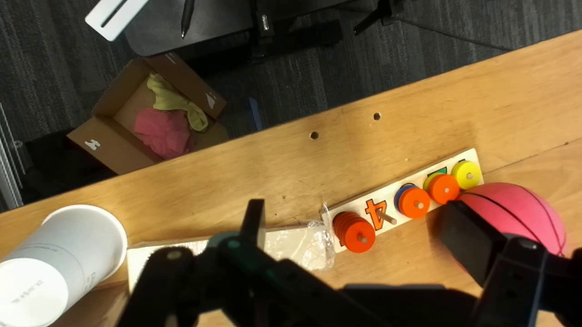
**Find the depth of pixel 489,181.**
44.8 centimetres

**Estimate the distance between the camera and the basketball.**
34.3 centimetres

